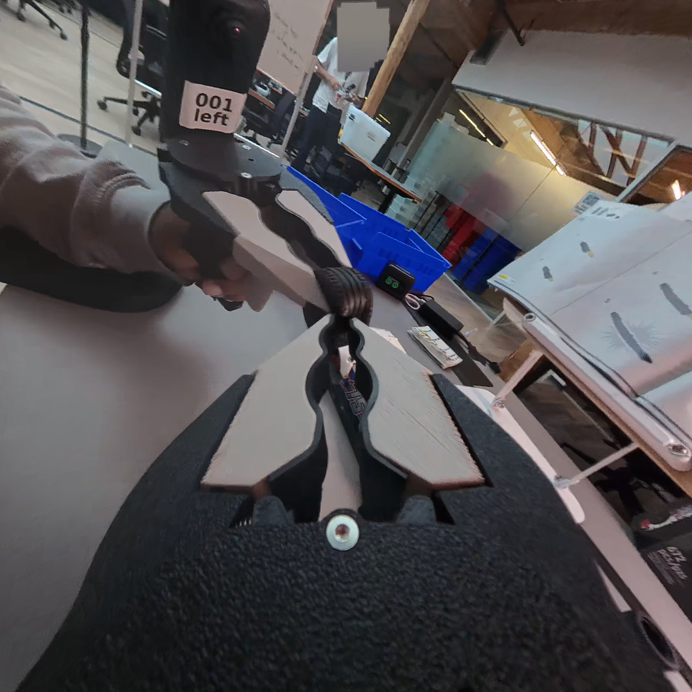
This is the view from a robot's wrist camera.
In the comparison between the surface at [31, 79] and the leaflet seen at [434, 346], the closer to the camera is the leaflet seen at [434, 346].
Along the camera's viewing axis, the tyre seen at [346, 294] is 146 mm out.
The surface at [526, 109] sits 4149 mm from the camera.
